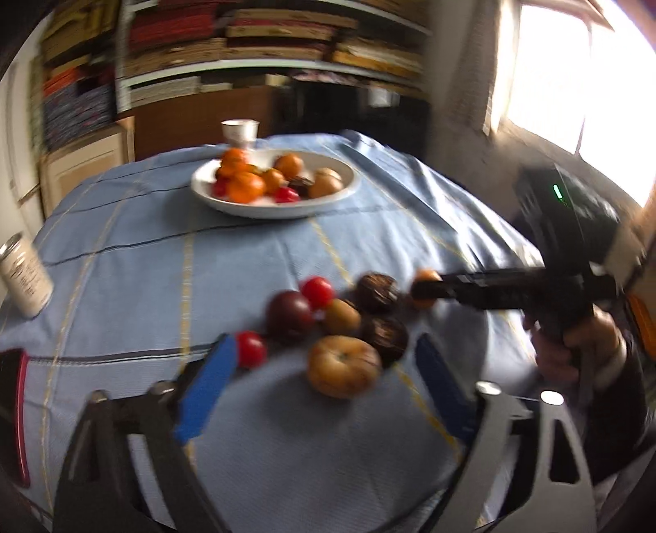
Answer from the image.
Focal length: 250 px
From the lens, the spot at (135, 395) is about 5 in away.
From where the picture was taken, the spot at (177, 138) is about 40 in away.
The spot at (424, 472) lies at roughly 4 in from the camera.
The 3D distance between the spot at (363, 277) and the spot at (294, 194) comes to 6 in.
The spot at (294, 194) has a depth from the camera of 12 in.
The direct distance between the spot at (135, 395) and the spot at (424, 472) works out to 8 in.
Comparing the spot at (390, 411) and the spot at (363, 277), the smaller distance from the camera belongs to the spot at (390, 411).
